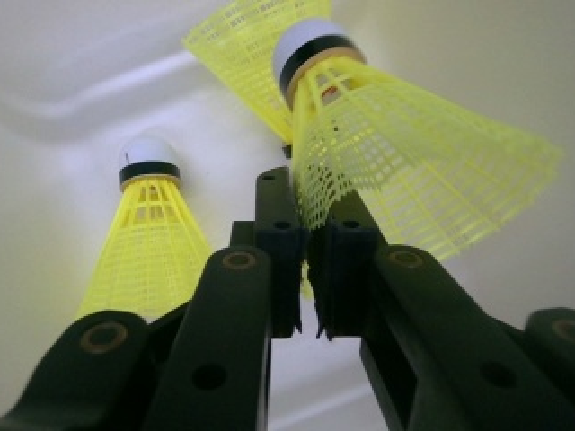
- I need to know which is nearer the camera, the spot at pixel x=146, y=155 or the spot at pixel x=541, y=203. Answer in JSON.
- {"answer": "spot at pixel x=146, y=155"}
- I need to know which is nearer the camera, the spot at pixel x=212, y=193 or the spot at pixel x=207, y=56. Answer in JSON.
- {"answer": "spot at pixel x=207, y=56"}
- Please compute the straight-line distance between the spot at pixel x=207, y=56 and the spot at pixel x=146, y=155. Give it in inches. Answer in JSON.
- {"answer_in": 2}
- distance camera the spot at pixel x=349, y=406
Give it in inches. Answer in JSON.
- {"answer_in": 8}
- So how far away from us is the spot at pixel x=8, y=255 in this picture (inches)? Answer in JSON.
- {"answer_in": 7}
